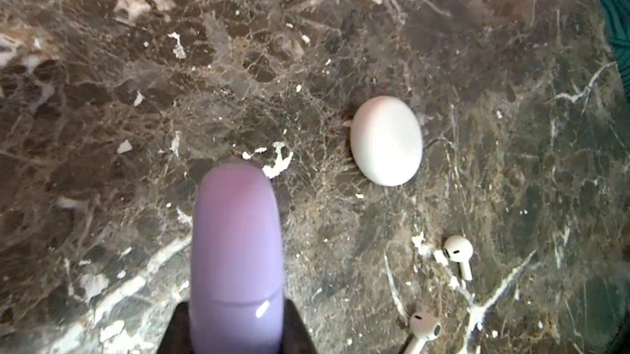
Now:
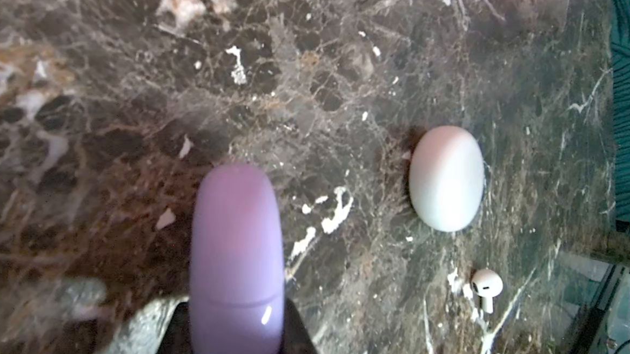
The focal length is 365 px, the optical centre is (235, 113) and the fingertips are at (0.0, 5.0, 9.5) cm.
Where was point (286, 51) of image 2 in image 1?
[219, 36]
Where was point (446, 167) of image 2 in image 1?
[376, 127]
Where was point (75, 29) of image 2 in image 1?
[58, 20]
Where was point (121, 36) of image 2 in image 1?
[89, 24]
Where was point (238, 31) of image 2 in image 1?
[177, 22]
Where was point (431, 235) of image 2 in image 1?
[386, 196]
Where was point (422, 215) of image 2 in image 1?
[364, 171]
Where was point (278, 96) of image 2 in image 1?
[214, 68]
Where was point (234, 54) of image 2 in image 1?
[175, 38]
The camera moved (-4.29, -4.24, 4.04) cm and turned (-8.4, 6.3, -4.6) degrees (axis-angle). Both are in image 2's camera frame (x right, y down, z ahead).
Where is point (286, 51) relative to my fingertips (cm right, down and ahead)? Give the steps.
Same point in image 1: (219, 36)
Lens distortion: small
Without the rotation = (219, 36) rotated by (8.4, -6.3, 4.6) degrees = (186, -26)
Parallax in x = 186 - 286 = -100 px
Pixels from centre = 186 - 235 = -49 px
Depth = (focal length * move right - pixels from centre * move ahead) / parallax = (365 * (-4.29) - (-49) * 4.04) / (-100) = (-1565.85 - (-197.96)) / (-100) = -1367.89 / (-100) = 13.7 cm
Right of the camera = (x - centre x) * depth / focal length = (286 - 235) * 13.7 / 365 = 1.9 cm
Down from the camera = (y - centre y) * depth / focal length = (51 - 113) * 13.7 / 365 = -2.3 cm
Offset = (right, down, depth) - fingertips = (1.9, -2.3, 13.7) - (0.0, 5.0, 9.5) = (1.9, -7.3, 4.2) cm
Between the fingers? no
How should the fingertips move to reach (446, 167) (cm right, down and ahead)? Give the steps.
Same point in image 1: (376, 127)
Lens distortion: small
Without the rotation = (376, 127) rotated by (8.4, -6.3, 4.6) degrees = (333, 83)
Parallax in x = 333 - 446 = -113 px
Pixels from centre = 333 - 235 = 98 px
Depth = (focal length * move right - pixels from centre * move ahead) / parallax = (365 * (-4.29) - 98 * 4.04) / (-113) = (-1565.85 - 395.92) / (-113) = -1961.77 / (-113) = 17.4 cm
Right of the camera ≈ 10.1 cm
Down from the camera ≈ 2.4 cm
Offset = (right, down, depth) - fingertips = (10.1, 2.4, 17.4) - (0.0, 5.0, 9.5) = (10.1, -2.6, 7.9) cm
Between the fingers? no
